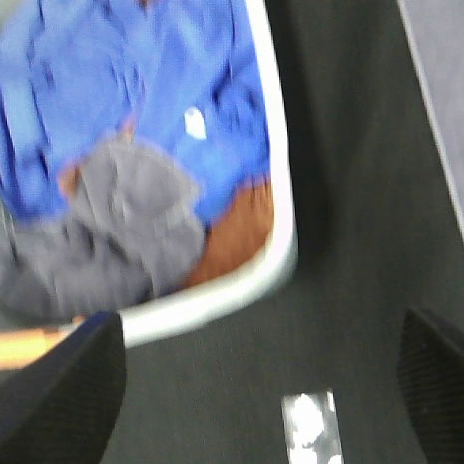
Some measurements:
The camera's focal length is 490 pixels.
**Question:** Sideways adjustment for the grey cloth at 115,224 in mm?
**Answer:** Left by 118 millimeters.

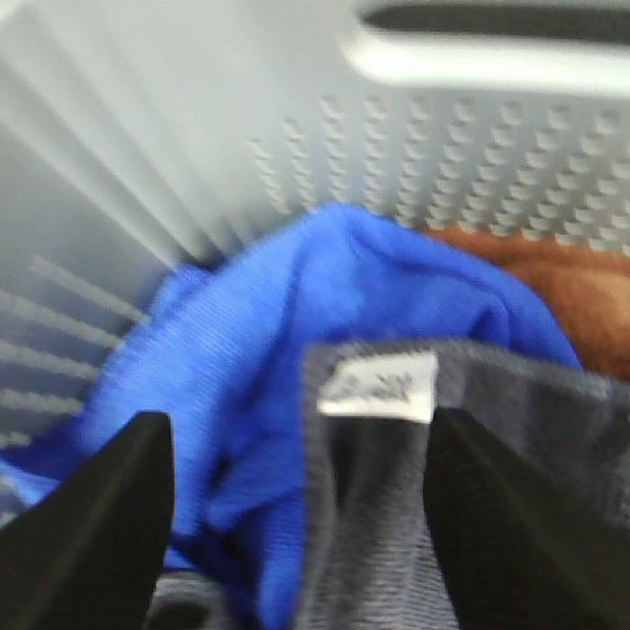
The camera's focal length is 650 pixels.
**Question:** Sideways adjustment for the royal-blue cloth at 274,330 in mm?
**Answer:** Left by 5 millimeters.

